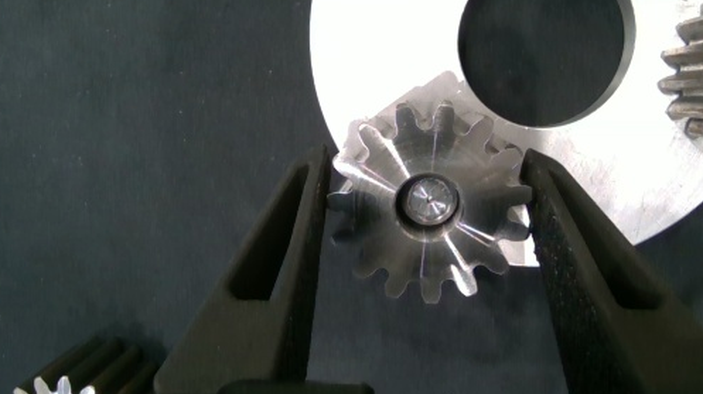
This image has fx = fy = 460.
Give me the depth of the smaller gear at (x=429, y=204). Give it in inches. It's 4.1 inches away.
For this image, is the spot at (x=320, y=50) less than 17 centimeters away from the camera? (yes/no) yes
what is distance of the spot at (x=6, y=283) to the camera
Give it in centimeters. Around 17.7 centimeters.
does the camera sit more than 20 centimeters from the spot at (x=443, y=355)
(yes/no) no
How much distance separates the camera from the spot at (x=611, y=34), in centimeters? Its depth is about 13.2 centimeters.
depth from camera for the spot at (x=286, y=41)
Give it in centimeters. Estimated at 14.5 centimeters.
